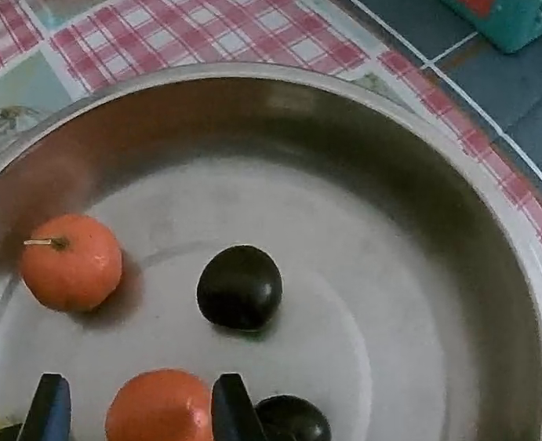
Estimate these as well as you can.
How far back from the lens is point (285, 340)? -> 16.5 cm
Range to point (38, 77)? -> 22.5 cm
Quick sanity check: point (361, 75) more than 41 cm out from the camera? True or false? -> False
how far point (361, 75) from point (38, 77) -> 16.3 cm
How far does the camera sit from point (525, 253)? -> 14.0 cm
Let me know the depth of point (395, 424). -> 15.1 cm
